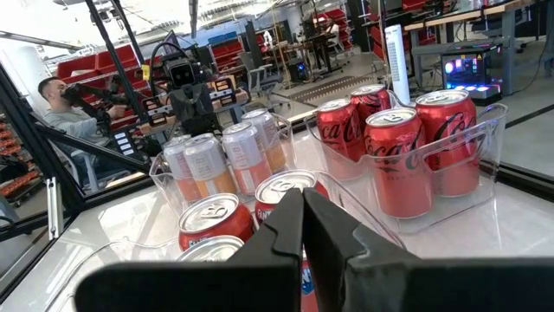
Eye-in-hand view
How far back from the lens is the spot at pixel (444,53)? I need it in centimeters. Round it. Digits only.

267

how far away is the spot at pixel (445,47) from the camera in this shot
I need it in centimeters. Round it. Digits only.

275

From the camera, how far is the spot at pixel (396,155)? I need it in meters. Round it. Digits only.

0.30

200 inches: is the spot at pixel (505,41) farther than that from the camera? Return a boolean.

false

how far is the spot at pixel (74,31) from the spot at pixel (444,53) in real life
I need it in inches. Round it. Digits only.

175

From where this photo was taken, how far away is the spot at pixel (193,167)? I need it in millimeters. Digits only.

469

